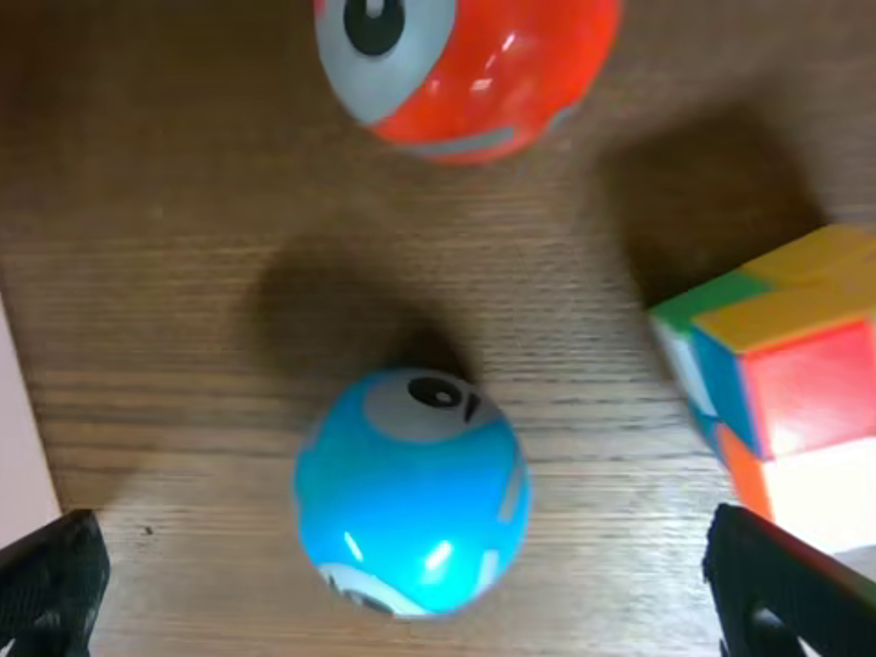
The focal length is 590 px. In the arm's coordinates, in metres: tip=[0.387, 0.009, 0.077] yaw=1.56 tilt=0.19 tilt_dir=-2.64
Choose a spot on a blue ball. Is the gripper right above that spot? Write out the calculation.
Blue ball: at (409, 468)
Going straight down, the gripper lands at: (406, 440)
Offset right in the image ≈ 0.001 m
Offset up in the image ≈ -0.005 m
Image right, in the arm's axes = (cos(yaw), sin(yaw)) = (cos(1.56), sin(1.56)) = (0.011, 1.000)
Image up, in the arm's axes = (-sin(yaw), cos(yaw)) = (-1.000, 0.011)
Move = offset right × image right + offset up × image up = 0.001 × (0.011, 1.000) + (-0.005) × (-1.000, 0.011) = (0.005, 0.001) m
New position = tip + move = (0.387, 0.009) + (0.005, 0.001) = (0.392, 0.010) m
Distance to move = √(0.005² + 0.001²) = 0.005 m
Lined up (within 0.02 m)? 0.005 < 0.02, so yes
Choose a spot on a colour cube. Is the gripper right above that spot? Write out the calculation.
Colour cube: at (820, 345)
Going straight down, the gripper lands at: (406, 440)
Offset right in the image ≈ 0.080 m
Offset up in the image ≈ 0.026 m
Image right, in the arm's axes = (cos(yaw), sin(yaw)) = (cos(1.56), sin(1.56)) = (0.011, 1.000)
Image up, in the arm's axes = (-sin(yaw), cos(yaw)) = (-1.000, 0.011)
Move = offset right × image right + offset up × image up = 0.080 × (0.011, 1.000) + 0.026 × (-1.000, 0.011) = (-0.025, 0.080) m
New position = tip + move = (0.387, 0.009) + (-0.025, 0.080) = (0.362, 0.089) m
Distance to move = √((-0.025)² + 0.080²) = 0.084 m
Lined up (within 0.02 m)? 0.084 ≥ 0.02, so no
